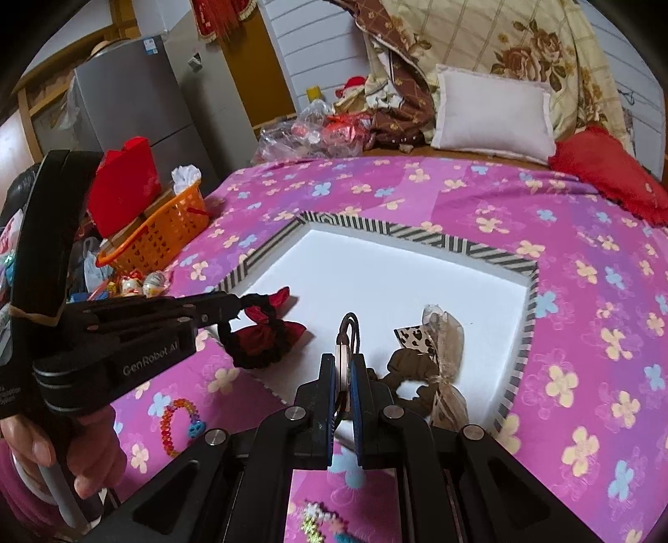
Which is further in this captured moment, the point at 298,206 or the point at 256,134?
the point at 256,134

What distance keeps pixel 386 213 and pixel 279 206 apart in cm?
25.3

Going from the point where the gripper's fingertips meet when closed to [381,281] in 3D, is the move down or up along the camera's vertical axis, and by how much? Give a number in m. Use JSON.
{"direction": "up", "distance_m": 0.053}

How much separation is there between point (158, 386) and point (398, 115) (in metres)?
0.903

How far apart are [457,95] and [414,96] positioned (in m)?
0.147

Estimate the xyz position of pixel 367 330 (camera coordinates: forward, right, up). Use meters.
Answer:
(0.244, 0.030, -0.032)

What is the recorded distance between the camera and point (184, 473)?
4.7 centimetres

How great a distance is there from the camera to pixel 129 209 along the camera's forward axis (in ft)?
1.314

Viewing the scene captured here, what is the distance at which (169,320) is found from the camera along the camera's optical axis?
0.107m

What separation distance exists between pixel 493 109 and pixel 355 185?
554 mm

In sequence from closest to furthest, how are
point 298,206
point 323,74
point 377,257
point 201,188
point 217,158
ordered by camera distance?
point 377,257, point 298,206, point 323,74, point 201,188, point 217,158

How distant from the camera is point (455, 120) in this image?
59.5cm

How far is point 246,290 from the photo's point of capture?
336 mm

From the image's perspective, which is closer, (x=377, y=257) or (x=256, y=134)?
(x=377, y=257)

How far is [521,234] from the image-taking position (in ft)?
0.918

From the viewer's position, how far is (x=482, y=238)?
293 mm

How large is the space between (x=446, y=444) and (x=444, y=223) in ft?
1.087

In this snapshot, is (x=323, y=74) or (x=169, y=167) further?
(x=169, y=167)

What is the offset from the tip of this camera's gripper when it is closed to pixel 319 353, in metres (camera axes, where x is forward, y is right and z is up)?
(0.112, -0.017, -0.017)

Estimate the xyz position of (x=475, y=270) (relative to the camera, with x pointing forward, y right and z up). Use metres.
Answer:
(0.254, 0.153, 0.029)

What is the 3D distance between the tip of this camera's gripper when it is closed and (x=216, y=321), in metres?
0.087

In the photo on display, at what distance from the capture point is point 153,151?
88.6cm

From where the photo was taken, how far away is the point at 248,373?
0.803ft

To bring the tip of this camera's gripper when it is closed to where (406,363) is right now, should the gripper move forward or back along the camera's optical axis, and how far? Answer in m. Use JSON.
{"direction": "forward", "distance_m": 0.052}

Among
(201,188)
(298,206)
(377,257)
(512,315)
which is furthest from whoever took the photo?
(201,188)

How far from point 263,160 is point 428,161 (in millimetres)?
650

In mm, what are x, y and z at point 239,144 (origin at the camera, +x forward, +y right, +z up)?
(1318, -599, 948)
